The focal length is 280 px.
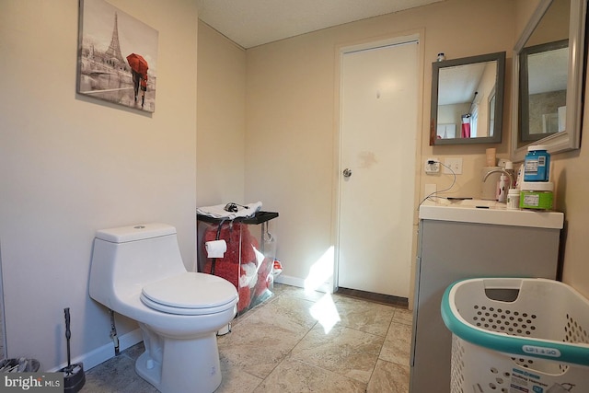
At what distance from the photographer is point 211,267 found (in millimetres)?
1876

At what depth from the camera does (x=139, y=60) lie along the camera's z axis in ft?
4.98

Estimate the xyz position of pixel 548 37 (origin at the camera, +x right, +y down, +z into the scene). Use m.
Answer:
(1.12, -0.70, 1.21)

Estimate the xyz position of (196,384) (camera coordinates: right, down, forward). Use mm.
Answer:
(-440, 843, 1240)

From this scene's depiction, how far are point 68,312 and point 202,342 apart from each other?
637 mm

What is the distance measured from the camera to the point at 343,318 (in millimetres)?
1990

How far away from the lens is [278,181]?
2.62 m

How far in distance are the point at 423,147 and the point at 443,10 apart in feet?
3.16

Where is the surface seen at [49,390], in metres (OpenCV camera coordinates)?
(-1.02, 0.81, 1.15)

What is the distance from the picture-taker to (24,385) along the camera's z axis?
1.08 meters

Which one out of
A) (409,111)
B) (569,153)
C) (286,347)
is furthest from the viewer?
(409,111)

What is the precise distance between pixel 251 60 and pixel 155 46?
4.08 feet

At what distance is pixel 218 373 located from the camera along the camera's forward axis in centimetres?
132

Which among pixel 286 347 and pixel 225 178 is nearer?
pixel 286 347

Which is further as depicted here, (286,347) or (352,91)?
(352,91)

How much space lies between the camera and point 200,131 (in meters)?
2.23

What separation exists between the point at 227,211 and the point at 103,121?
0.93 metres

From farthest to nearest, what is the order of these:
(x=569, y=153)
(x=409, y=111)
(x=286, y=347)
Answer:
1. (x=409, y=111)
2. (x=286, y=347)
3. (x=569, y=153)

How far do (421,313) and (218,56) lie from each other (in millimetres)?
2412

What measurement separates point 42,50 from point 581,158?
82.8 inches

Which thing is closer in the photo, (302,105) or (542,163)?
(542,163)

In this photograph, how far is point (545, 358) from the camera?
609mm

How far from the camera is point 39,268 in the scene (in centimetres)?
123
